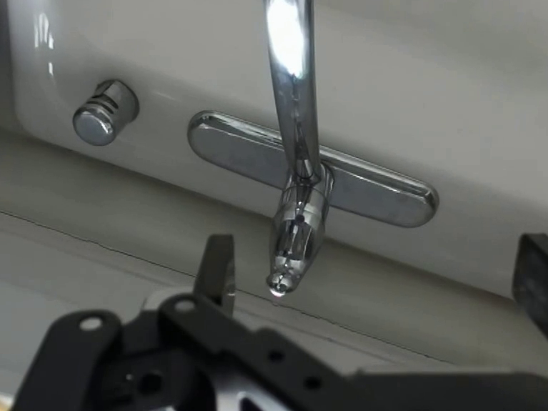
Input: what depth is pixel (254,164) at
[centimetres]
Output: 52.2 cm
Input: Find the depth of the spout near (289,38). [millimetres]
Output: 300 mm
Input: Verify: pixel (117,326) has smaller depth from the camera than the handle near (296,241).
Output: Yes
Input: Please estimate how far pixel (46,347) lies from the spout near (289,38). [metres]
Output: 0.240 m
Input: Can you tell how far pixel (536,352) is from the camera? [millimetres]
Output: 550 mm
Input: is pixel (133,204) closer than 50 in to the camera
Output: Yes
